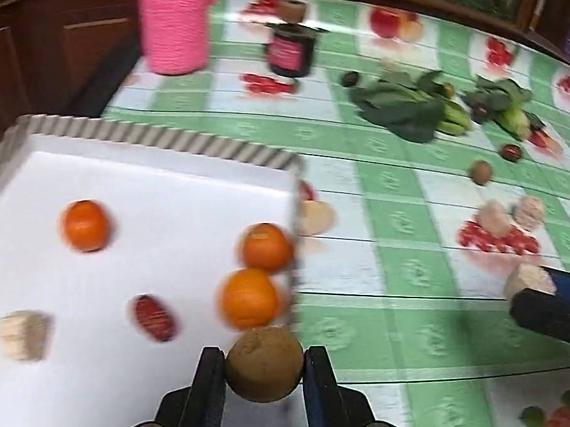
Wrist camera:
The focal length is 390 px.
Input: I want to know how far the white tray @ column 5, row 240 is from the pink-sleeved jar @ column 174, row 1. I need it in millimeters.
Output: 289 millimeters
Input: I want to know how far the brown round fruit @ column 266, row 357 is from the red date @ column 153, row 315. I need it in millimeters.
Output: 105 millimeters
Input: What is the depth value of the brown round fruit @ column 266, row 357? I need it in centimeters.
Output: 11.0 centimeters
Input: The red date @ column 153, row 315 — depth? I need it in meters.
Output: 0.198 meters
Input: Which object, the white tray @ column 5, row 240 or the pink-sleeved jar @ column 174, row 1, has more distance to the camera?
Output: The pink-sleeved jar
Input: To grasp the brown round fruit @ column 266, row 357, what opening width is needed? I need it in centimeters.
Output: 2.3 centimeters
